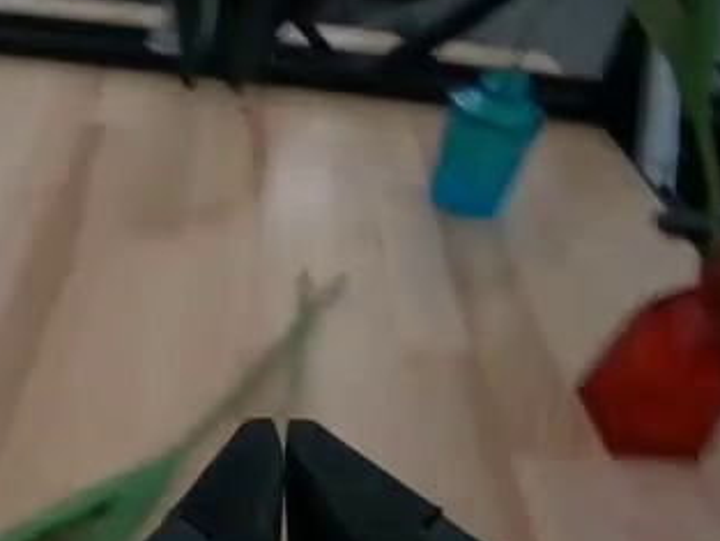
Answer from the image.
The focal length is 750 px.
Query: Can you see whether pixel (205, 120) or pixel (254, 459) is farther from the camera? Tell me briefly.
Result: Pixel (205, 120), I'd say.
Query: In this picture, how far from the camera is pixel (500, 374)? Answer in a sentence.
Result: It's roughly 443 mm from the lens.
Query: closer to camera: pixel (120, 107) or pixel (396, 265)? Tell me briefly.
Result: Going with pixel (396, 265).
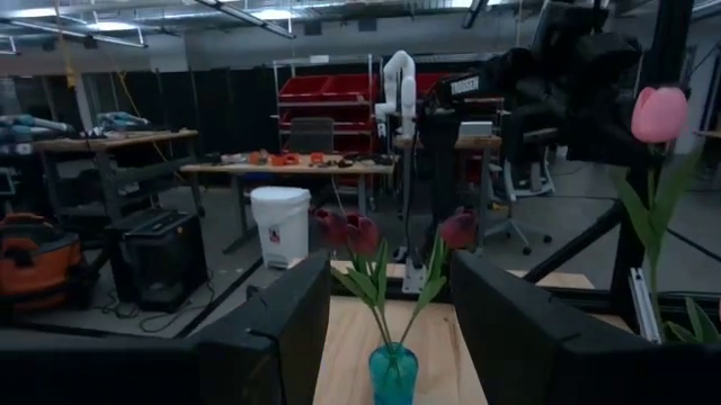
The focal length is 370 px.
Query: Can you see whether pixel (246, 44) or pixel (78, 244) is farther from the camera? Tell me briefly.
Result: Pixel (246, 44), I'd say.
Query: In this picture, how far from the camera is pixel (217, 155)? Answer in a sentence.
Result: It's roughly 3365 mm from the lens.
Query: closer to camera: pixel (106, 282) or pixel (569, 249)? Tell me briefly.
Result: Going with pixel (569, 249).
